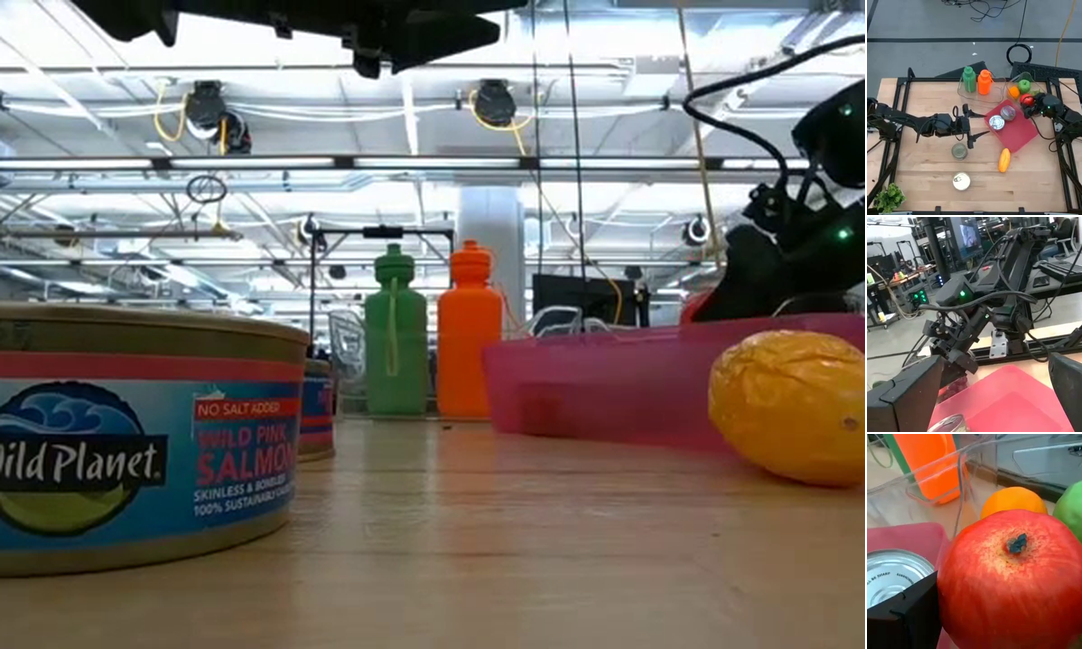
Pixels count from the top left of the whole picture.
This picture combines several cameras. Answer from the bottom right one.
The red pomegranate @ 1017,577 closer than 77 mm to the fingertips?
Answer: yes
